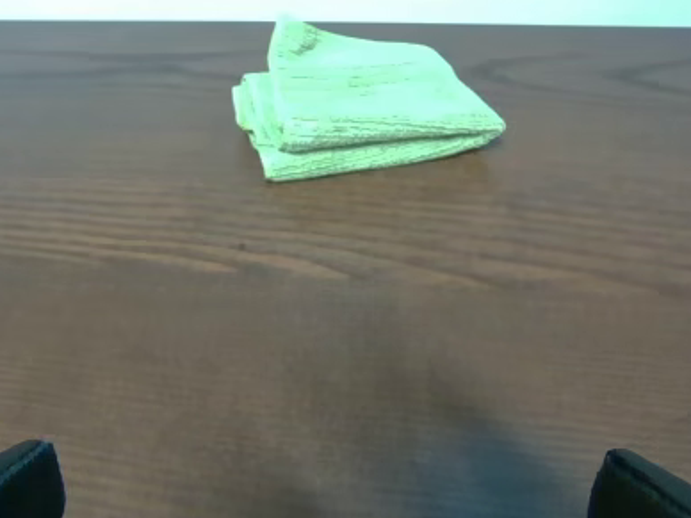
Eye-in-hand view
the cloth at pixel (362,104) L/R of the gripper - right
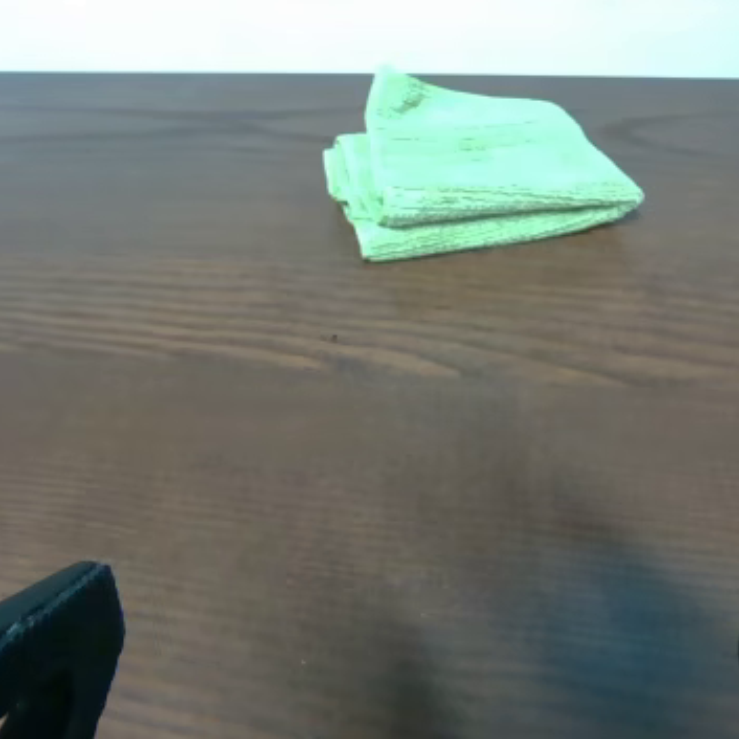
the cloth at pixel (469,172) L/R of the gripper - right
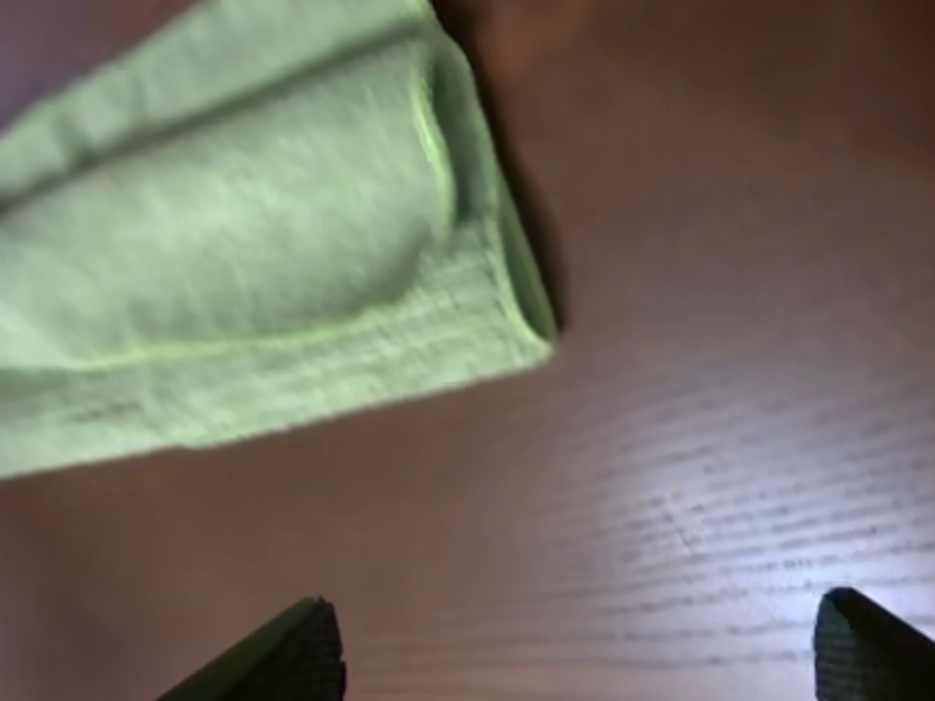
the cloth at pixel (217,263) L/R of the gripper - left
